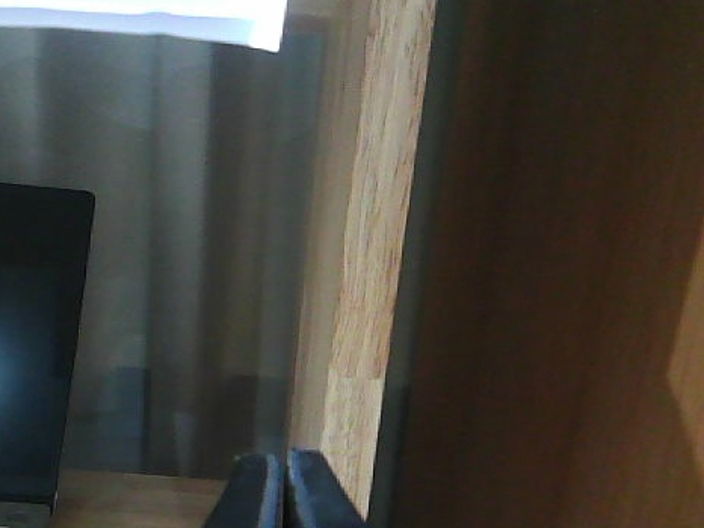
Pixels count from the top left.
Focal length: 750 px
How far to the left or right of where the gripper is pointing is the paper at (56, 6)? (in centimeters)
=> Maybe 7.8 cm to the left.
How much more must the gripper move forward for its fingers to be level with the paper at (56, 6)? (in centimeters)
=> Approximately 19.0 cm.
